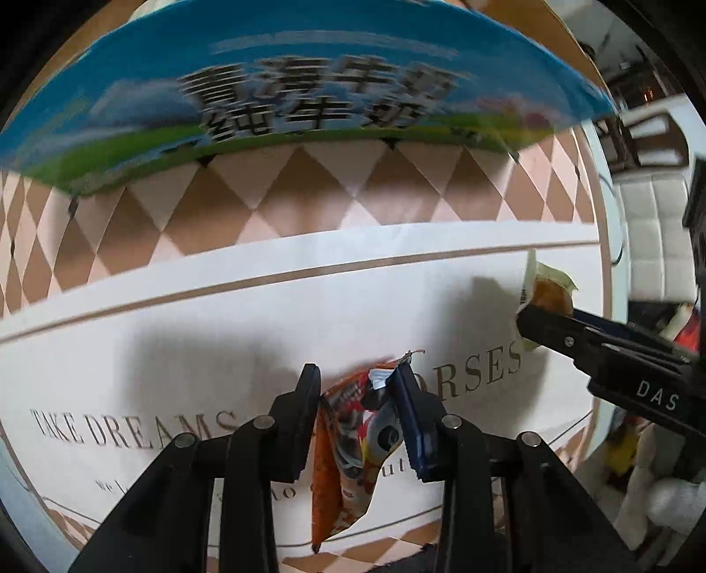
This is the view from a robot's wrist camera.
white lettered table mat pixel: 219,316
pixel 176,352 depth from viewpoint: 13.0 cm.
